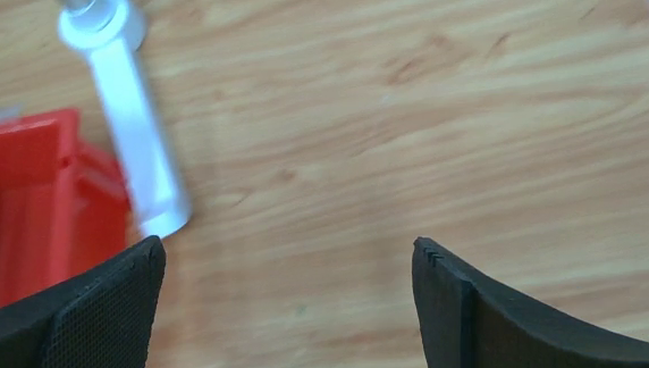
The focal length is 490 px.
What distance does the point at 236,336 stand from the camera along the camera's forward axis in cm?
29.6

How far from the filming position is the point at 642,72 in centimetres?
31.4

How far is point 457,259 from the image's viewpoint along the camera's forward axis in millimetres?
123

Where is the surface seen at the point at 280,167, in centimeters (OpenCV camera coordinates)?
(-3.0, -1.1, 32.9)

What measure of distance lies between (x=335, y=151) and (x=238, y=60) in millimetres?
106

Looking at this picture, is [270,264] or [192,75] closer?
[270,264]

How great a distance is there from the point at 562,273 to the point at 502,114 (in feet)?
0.34

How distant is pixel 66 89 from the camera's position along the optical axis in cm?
37.8

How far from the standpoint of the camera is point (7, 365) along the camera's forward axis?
69mm

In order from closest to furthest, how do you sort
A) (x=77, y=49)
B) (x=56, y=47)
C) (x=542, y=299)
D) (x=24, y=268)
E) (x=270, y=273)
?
(x=542, y=299) < (x=270, y=273) < (x=24, y=268) < (x=77, y=49) < (x=56, y=47)

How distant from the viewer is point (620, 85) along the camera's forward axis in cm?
31.3

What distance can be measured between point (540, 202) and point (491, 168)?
35mm

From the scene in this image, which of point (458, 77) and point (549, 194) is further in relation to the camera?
point (458, 77)

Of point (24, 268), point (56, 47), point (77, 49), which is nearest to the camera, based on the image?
point (24, 268)

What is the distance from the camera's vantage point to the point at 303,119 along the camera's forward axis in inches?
13.29

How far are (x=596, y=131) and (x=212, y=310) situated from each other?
26.3cm

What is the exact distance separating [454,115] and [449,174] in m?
0.04

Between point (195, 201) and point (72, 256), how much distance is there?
94mm

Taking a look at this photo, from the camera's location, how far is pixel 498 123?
0.32 metres

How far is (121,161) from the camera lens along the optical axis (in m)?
0.32

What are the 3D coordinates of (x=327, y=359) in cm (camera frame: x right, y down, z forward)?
(0.2, 10.2, 28.5)

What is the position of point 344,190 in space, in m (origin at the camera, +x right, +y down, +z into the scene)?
(0.013, 0.004, 0.317)

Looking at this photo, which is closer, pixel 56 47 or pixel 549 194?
pixel 549 194
